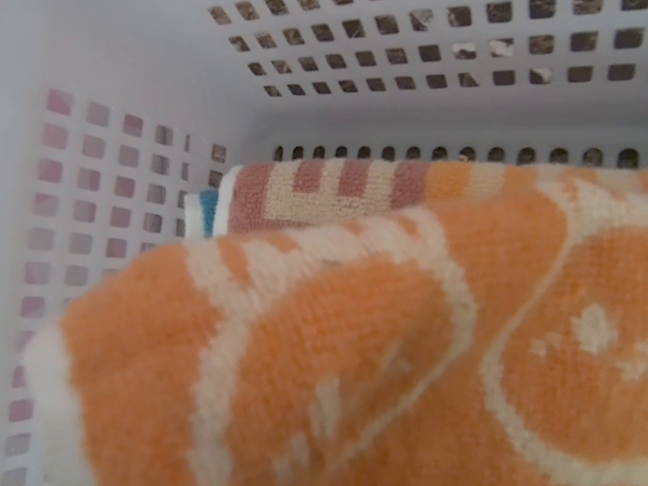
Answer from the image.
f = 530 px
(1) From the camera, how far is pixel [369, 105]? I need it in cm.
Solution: 20.4 cm.
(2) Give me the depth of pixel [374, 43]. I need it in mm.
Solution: 173 mm.
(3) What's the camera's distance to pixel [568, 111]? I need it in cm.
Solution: 18.4 cm.
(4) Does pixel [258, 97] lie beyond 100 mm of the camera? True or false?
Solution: True.
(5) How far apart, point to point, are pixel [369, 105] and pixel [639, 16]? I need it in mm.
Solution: 85 mm.
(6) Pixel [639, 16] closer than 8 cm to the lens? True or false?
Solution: False.
